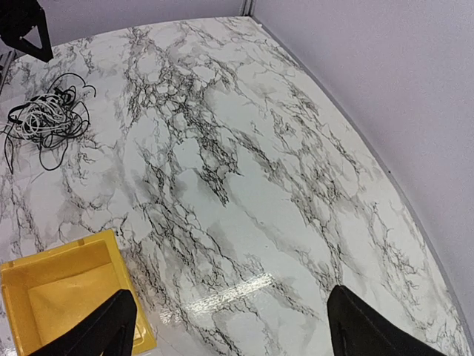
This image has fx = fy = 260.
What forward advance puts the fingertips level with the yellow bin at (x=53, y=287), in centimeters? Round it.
10 cm.

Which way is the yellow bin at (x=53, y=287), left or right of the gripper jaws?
Left, as far as I can tell.

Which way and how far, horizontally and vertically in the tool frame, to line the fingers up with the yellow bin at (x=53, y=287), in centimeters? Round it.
It's 22 cm to the left and 14 cm down in the gripper's frame.

